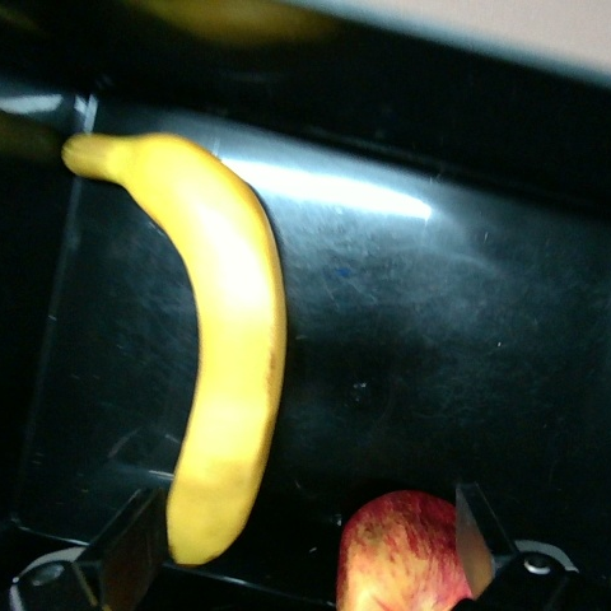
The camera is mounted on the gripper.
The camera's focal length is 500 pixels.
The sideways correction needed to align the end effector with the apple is 30 mm to the right.
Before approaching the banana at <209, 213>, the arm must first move 42 mm to the left and 97 mm up.
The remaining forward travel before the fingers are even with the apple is 15 mm.
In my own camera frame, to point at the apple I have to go down.
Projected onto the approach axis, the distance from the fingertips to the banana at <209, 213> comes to 36 mm.
